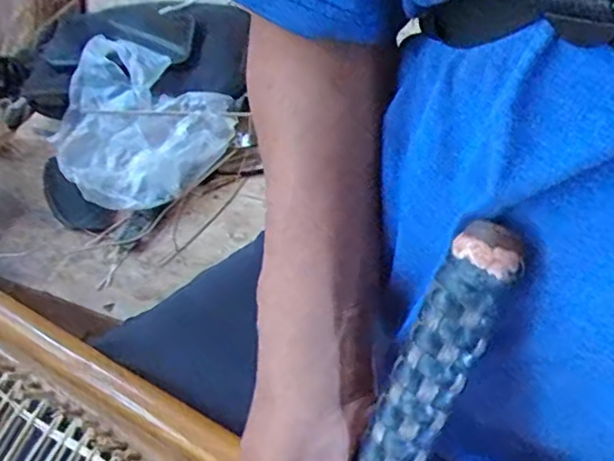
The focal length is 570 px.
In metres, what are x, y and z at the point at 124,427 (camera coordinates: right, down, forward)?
(-0.112, 0.121, 0.352)

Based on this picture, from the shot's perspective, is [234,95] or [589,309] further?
[234,95]

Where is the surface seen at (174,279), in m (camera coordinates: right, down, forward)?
(-0.124, 0.046, 0.537)

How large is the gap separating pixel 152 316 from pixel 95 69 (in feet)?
1.06

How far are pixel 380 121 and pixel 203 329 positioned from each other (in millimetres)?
202

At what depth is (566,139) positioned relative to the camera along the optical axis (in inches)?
7.93

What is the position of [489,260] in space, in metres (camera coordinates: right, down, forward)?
(0.068, 0.011, 0.212)

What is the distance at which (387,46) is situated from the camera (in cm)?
28.9

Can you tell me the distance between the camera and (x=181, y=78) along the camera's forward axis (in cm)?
63.2

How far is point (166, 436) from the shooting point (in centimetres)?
34.5

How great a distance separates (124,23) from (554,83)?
61.0 cm

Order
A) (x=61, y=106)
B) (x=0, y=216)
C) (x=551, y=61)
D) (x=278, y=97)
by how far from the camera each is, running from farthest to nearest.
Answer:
(x=61, y=106)
(x=0, y=216)
(x=278, y=97)
(x=551, y=61)

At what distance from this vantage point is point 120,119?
595mm

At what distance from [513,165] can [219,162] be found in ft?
1.39

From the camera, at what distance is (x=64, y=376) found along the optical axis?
0.38 m

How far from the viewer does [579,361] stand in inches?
8.81

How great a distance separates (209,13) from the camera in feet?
2.33

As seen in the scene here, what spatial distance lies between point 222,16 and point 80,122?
23.7cm

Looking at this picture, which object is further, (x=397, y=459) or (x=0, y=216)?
(x=0, y=216)

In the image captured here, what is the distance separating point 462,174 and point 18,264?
46.8cm

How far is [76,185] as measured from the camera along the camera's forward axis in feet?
1.87

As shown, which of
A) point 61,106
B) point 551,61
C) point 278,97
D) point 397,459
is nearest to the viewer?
point 551,61

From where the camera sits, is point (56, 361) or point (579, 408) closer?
point (579, 408)
